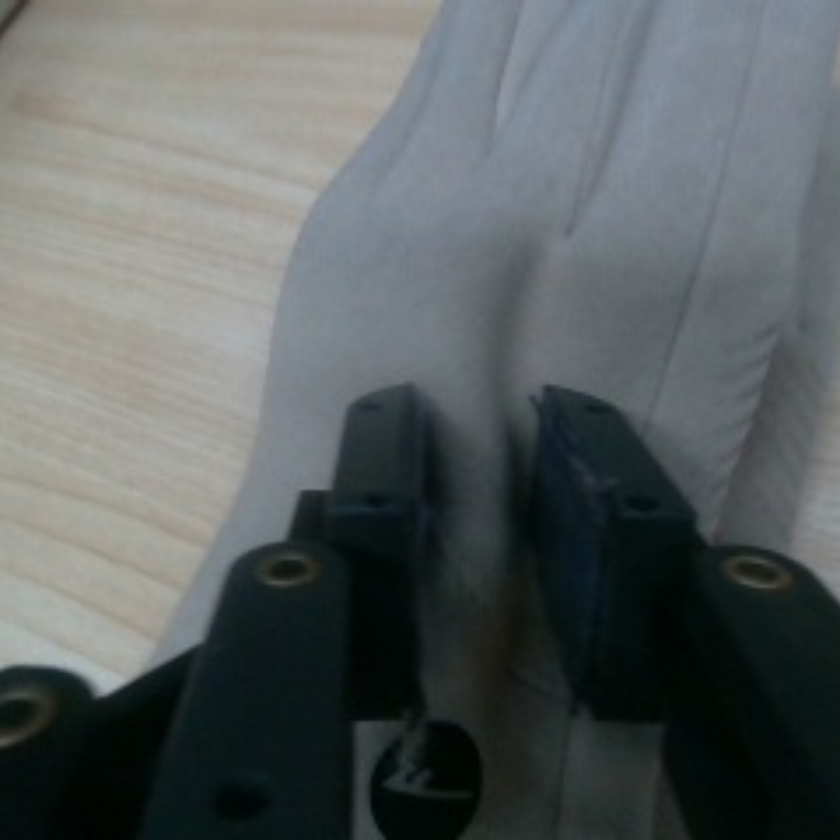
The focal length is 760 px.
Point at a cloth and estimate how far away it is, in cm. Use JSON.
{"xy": [579, 232], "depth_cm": 10.8}
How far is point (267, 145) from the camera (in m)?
0.187
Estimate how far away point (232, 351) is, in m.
0.161
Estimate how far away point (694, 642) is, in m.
0.066
